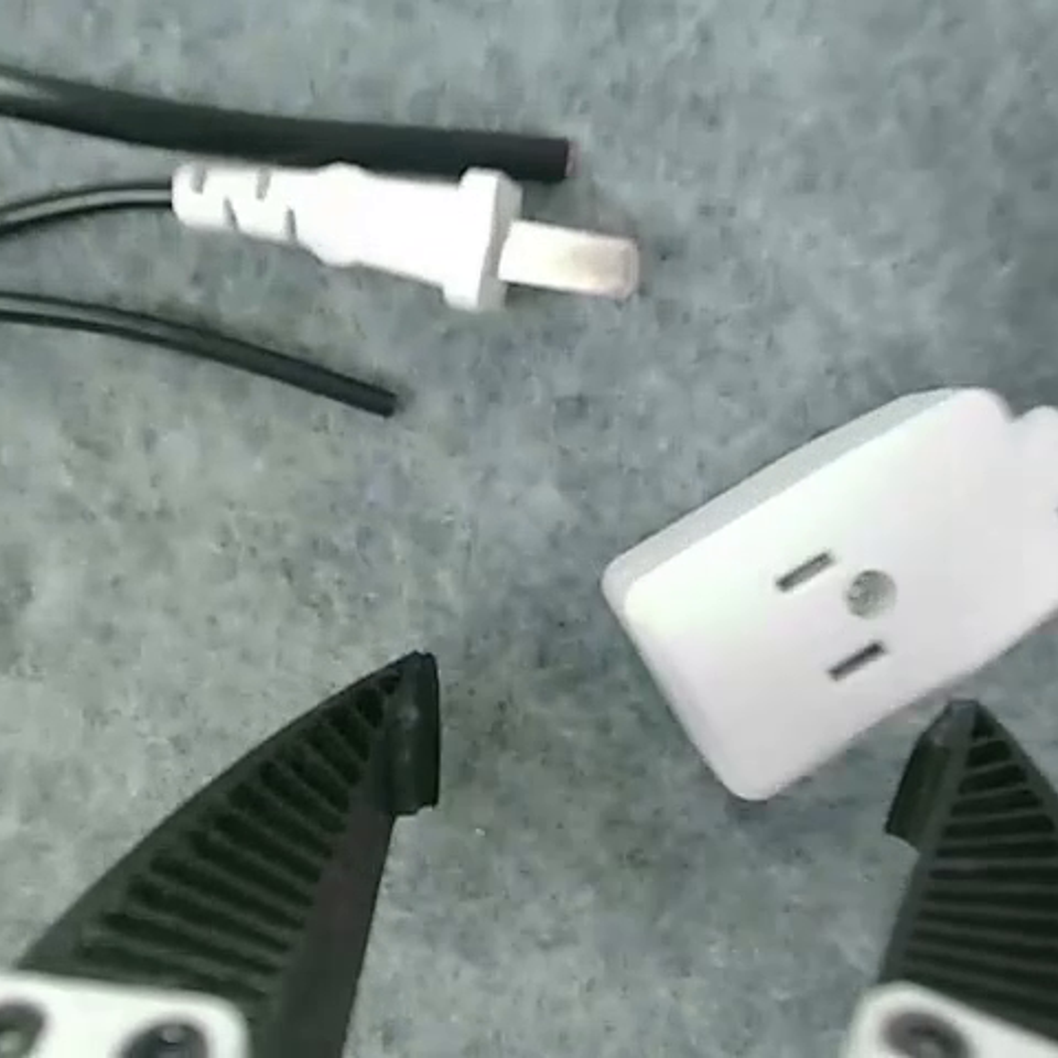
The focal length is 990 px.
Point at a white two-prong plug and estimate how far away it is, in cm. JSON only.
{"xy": [373, 221], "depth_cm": 10.6}
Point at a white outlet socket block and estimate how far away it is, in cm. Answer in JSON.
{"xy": [847, 583], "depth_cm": 11.0}
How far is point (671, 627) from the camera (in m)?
0.11
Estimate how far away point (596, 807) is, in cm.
13.1
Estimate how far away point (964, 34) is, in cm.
12.6
